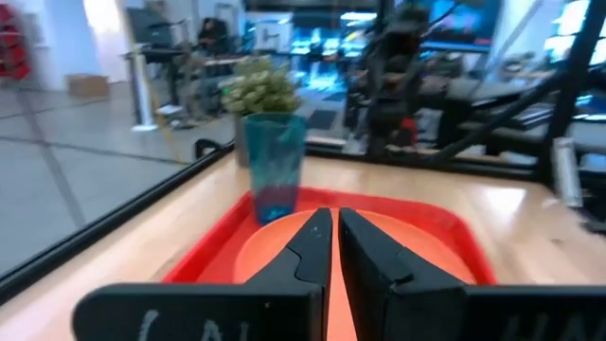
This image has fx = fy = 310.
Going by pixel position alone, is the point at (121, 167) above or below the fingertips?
above
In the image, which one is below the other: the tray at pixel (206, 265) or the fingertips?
the tray at pixel (206, 265)
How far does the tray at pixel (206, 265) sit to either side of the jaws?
13 centimeters to the left
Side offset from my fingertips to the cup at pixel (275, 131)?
5 centimeters to the left
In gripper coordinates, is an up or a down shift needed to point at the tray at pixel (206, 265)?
down
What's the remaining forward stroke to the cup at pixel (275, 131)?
approximately 30 centimeters
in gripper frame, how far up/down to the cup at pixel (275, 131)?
3 centimeters down
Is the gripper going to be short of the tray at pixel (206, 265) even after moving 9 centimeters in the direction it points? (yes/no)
yes
